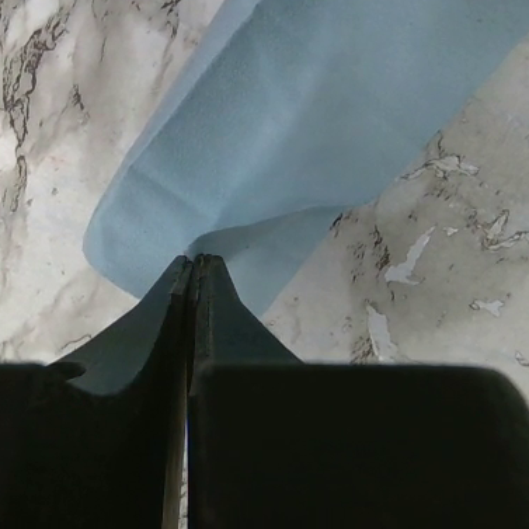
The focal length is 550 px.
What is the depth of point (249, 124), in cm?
15.5
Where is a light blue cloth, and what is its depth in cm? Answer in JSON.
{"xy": [380, 2], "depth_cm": 13.8}
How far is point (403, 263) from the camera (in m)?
0.160
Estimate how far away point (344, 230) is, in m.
0.162
